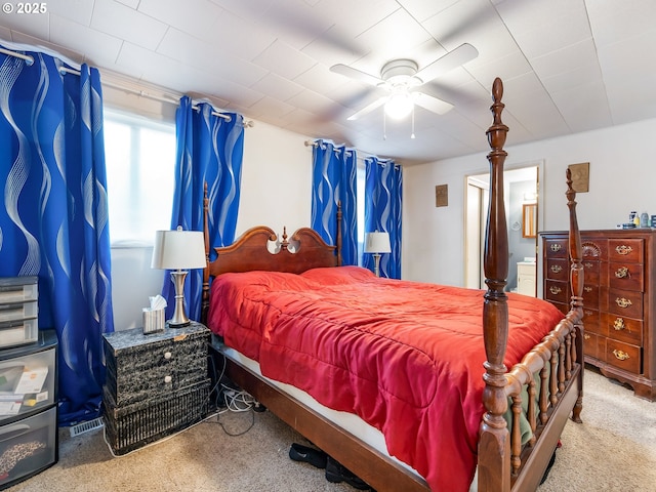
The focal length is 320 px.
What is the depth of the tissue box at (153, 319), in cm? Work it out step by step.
Endpoints: (148, 307), (148, 334)
Physical span ≈ 17.4 cm
Span in the image = 334 - 307 = 27 px
Distance from the camera = focal length · physical span / span in the image = 320 · 17.4 / 27 = 206.2 cm
